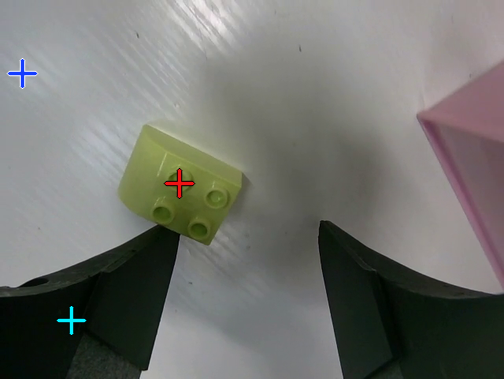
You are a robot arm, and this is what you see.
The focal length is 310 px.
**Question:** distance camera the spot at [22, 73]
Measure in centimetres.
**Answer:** 12.2 cm, roughly.

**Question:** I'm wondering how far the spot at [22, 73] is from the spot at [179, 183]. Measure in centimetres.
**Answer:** I'd say 7.9 cm.

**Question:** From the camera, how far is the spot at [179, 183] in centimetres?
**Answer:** 11.5 cm or so.

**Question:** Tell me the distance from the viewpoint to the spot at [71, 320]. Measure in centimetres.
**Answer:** Approximately 6.7 cm.

